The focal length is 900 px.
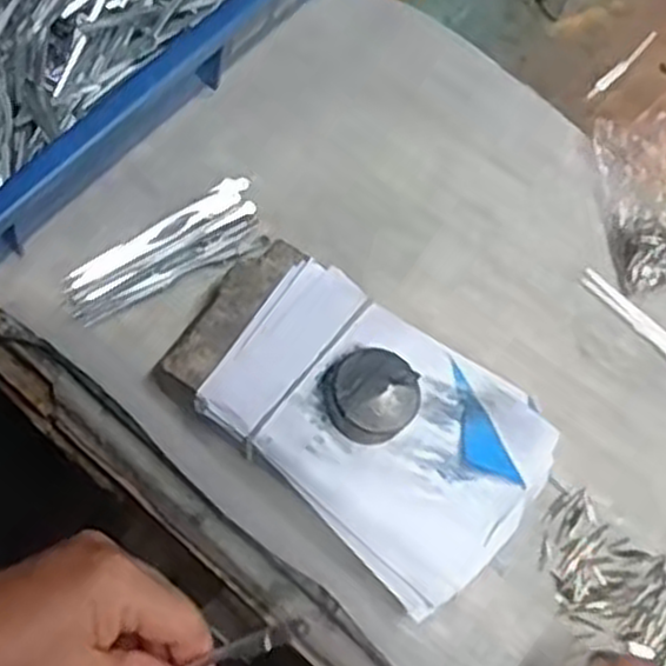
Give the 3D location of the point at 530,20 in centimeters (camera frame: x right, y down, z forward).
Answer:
(12.1, -19.4, 55.8)

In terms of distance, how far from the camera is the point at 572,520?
462mm

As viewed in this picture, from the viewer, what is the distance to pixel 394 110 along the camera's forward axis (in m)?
0.515

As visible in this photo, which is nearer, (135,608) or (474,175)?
(135,608)

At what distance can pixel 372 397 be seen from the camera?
0.398m

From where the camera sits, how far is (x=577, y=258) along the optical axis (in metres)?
0.509

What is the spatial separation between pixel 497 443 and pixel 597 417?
0.087m

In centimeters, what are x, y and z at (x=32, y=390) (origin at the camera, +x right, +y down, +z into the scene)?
(-15.3, 3.0, 44.7)

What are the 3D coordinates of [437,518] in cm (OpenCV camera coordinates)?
(4.3, 7.8, 40.8)

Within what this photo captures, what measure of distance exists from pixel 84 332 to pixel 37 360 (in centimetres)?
2.7

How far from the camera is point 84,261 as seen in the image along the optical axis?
1.484 feet

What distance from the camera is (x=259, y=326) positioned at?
420mm

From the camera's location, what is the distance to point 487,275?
0.497 m

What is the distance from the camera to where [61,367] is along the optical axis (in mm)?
435

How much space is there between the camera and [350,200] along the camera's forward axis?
0.491 m

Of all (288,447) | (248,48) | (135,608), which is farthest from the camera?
(248,48)

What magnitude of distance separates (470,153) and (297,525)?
0.231 meters

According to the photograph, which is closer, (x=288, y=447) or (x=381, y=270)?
(x=288, y=447)

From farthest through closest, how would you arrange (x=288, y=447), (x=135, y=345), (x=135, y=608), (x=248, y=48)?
(x=248, y=48), (x=135, y=345), (x=288, y=447), (x=135, y=608)

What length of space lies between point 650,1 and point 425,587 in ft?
1.311

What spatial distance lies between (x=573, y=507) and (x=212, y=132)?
0.265 m

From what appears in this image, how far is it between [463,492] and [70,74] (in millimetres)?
278

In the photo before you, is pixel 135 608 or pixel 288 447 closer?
pixel 135 608
